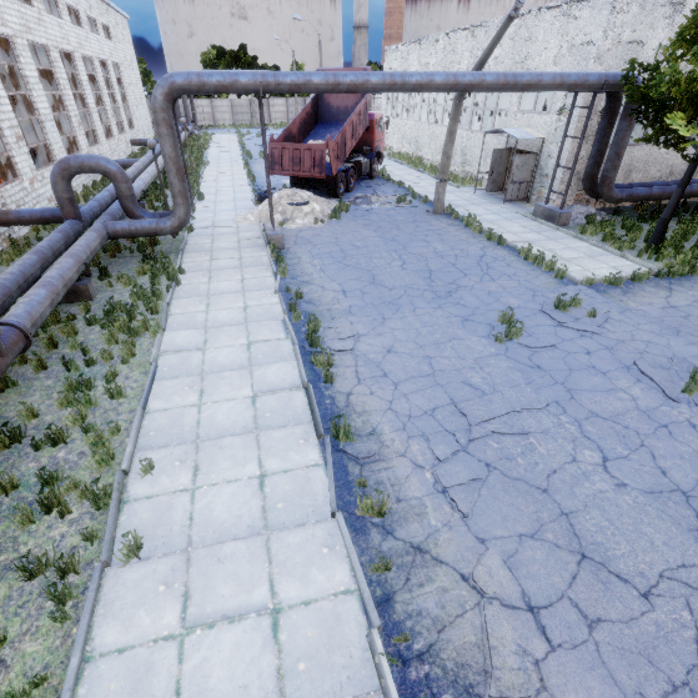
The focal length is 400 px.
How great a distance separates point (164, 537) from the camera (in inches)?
205

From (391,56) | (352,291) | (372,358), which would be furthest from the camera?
(391,56)

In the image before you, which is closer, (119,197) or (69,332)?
(69,332)

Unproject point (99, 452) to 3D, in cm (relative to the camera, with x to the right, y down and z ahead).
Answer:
(-385, 160, 603)

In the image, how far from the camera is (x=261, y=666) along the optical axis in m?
4.01

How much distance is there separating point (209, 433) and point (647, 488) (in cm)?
696

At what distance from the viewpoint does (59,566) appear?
182 inches

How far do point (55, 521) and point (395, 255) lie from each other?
12185 millimetres

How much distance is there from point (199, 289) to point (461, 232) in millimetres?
10747

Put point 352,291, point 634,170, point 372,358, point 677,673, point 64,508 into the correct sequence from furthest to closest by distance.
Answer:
point 634,170, point 352,291, point 372,358, point 64,508, point 677,673

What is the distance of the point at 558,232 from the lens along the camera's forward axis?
16.8m

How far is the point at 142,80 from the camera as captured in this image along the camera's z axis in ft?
199

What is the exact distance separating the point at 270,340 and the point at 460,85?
11.2 m

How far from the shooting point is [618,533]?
5.34 metres

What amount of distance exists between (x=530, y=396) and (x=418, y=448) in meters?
2.69

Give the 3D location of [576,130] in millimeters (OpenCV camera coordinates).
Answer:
(9874, -9489, 17955)

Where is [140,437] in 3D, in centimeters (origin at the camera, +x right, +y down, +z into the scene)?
(-360, 153, 676)

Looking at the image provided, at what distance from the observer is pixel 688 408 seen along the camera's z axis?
24.6ft

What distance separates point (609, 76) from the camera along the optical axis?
589 inches

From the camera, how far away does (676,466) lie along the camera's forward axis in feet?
20.8

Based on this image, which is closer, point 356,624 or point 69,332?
point 356,624

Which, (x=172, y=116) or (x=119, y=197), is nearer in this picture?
(x=172, y=116)

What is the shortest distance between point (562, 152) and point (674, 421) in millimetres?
15827
